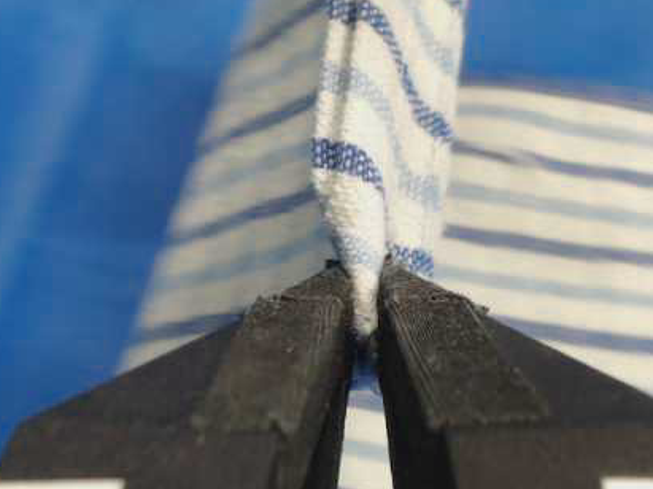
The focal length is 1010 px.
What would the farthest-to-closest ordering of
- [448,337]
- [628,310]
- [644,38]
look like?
[644,38] > [628,310] > [448,337]

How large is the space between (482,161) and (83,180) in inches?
4.61

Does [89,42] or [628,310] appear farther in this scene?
[89,42]

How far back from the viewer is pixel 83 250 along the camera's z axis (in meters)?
0.289

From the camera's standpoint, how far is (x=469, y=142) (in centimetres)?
28.8

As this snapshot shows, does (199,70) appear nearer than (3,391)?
No

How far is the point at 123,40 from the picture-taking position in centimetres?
32.6

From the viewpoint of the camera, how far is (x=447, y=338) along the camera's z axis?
11.0 cm

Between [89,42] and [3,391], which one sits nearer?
[3,391]

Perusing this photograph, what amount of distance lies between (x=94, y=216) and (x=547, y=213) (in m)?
0.129

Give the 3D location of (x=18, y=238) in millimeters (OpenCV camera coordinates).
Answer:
(-89, -2, 292)

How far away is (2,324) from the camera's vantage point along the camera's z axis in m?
0.279

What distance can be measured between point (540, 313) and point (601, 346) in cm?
1.8

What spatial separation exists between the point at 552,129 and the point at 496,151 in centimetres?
1.9

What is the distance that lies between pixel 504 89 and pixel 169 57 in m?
0.106

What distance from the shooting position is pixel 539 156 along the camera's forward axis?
28.7 centimetres

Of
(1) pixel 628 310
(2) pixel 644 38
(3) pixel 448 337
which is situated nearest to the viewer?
(3) pixel 448 337

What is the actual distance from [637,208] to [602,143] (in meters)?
0.023

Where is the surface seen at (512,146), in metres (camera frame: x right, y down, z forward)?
(0.053, -0.028, 0.288)

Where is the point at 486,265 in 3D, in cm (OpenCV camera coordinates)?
(4.3, 0.6, 27.2)

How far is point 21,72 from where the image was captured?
322mm

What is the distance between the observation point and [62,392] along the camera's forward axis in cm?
26.9

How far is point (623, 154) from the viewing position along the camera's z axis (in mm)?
288
